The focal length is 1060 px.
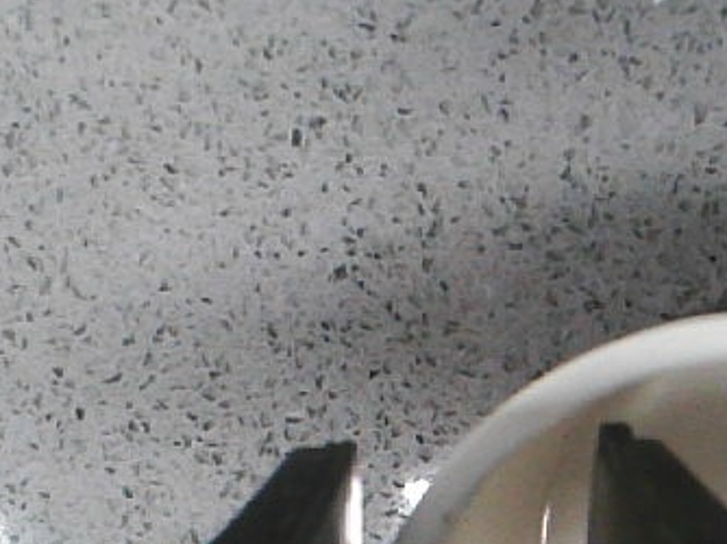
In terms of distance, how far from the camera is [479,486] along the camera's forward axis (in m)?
0.12

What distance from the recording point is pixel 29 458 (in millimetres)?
234

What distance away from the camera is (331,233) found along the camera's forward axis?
21.5 cm

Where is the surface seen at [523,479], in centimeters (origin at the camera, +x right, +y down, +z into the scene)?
(2.8, 3.7, 18.8)

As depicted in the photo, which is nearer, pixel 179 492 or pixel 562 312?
pixel 562 312

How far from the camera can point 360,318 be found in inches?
8.38

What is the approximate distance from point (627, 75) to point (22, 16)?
12.7cm

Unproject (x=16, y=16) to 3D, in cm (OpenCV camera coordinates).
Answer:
(-7.3, -5.4, 23.5)

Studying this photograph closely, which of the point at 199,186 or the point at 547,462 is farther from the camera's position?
the point at 199,186

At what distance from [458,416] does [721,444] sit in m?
0.05

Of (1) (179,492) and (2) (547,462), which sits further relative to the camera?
(1) (179,492)

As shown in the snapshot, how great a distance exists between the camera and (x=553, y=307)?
202mm

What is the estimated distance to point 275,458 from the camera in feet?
0.72

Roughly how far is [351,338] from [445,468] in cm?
9.6

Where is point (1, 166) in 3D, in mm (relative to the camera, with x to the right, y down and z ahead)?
(-76, -22, 236)

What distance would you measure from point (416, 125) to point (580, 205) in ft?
0.12

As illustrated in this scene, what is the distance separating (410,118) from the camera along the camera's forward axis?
8.26 inches

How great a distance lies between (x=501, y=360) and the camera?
20.5 centimetres

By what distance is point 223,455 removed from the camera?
0.726ft

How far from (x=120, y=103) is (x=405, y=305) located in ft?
0.24

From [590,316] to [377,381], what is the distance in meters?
0.04
